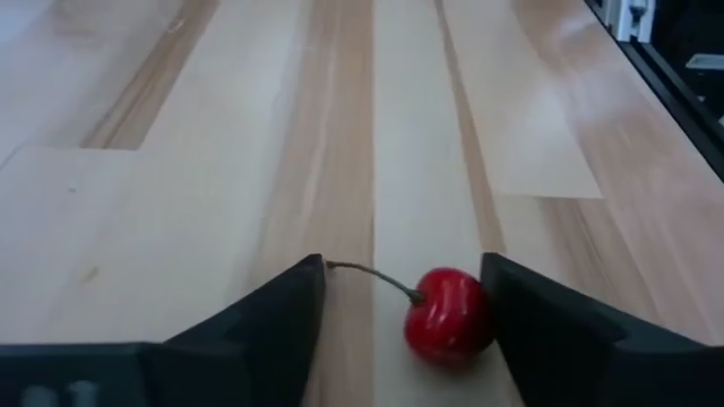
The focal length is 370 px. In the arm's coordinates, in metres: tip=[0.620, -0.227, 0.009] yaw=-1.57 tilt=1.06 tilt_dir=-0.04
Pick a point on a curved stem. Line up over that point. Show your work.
Curved stem: pixel (413, 294)
Where the gripper would land: (398, 275)
Gap right in the picture ≈ 0.002 m
Gap up in the picture ≈ -0.011 m
Picture right, in the arm's axes = (cos(yaw), sin(yaw)) = (cos(-1.57), sin(-1.57)) = (0.001, -1.000)
Picture up, in the arm's axes = (-sin(yaw), cos(yaw)) = (1.000, 0.001)
Move = gap right × picture right + gap up × picture up = 0.002 × (0.001, -1.000) + (-0.011) × (1.000, 0.001) = (-0.011, -0.002) m
Target = tip + move = (0.620, -0.227) + (-0.011, -0.002) = (0.609, -0.229) m
Distance to move = √((-0.011)² + (-0.002)²) = 0.011 m
Already lined up (within 0.02 m)? 0.011 < 0.02, so yes
